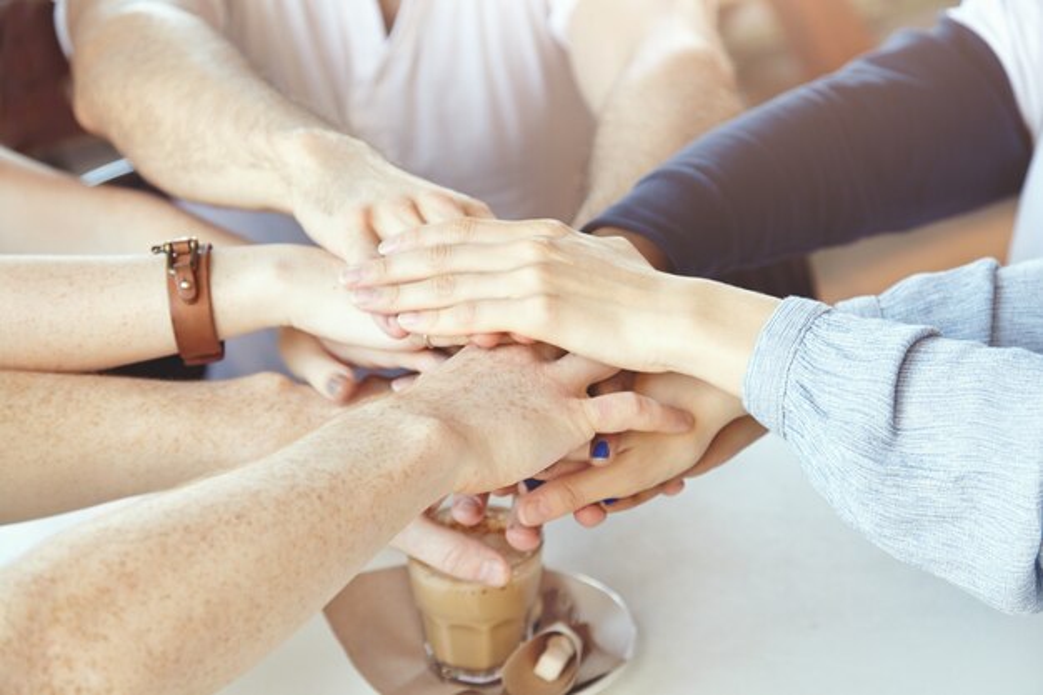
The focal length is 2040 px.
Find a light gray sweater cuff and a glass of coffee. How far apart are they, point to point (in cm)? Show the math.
Light gray sweater cuff: pixel (777, 360), depth ~ 103.3 cm
Glass of coffee: pixel (477, 607), depth ~ 97.1 cm
Difference in the image plane ~ 19.0 cm
Depth difference = 103.3 - 97.1 = 6.2 cm
Total distance = sqrt(difference in the image plane**2 + depth difference**2) = sqrt(19.0**2 + 6.2**2) = 20.0 cm
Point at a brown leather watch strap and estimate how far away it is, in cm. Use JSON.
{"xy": [192, 300], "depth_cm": 117.0}
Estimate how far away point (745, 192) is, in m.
1.35
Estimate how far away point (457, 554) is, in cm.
98.5
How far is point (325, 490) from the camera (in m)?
0.91
